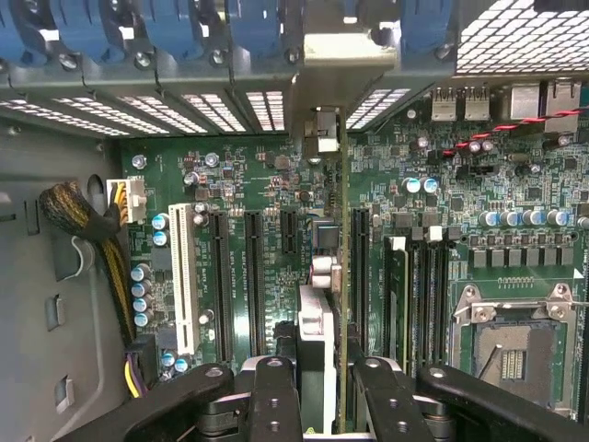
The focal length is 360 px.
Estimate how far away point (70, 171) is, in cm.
17.0
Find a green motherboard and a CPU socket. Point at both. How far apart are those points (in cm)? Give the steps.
Green motherboard: pixel (268, 184), depth ≈ 21.0 cm
CPU socket: pixel (515, 354), depth ≈ 22.2 cm
Difference across the image ≈ 18.4 cm
Depth difference = 22.2 − 21.0 = 1.2 cm
Distance = √(difference across the image² + depth difference²) = √(18.4² + 1.2²) = 18.4 cm
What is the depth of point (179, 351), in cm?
20.6
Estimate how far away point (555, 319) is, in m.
0.22
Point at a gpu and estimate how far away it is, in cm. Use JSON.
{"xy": [315, 332], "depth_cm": 12.4}
